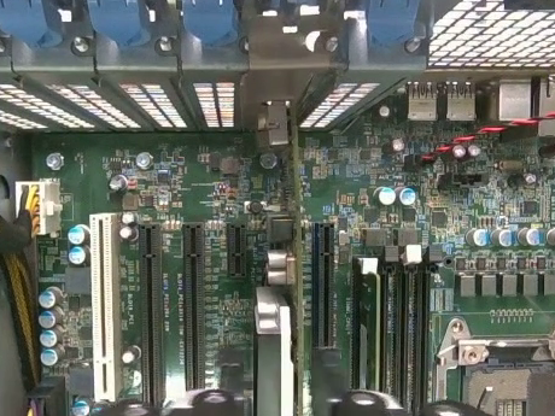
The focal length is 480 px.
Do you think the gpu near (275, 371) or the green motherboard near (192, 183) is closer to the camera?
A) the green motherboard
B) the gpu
B)
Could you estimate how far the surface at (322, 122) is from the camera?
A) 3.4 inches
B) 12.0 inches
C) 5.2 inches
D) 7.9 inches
D)
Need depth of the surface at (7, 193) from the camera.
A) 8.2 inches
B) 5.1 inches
A)
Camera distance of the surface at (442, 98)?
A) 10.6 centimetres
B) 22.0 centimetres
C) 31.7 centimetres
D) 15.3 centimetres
B)
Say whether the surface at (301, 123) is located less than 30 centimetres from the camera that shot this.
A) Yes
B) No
A)
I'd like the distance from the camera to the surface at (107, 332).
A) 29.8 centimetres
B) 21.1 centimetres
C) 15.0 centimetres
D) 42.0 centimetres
B)
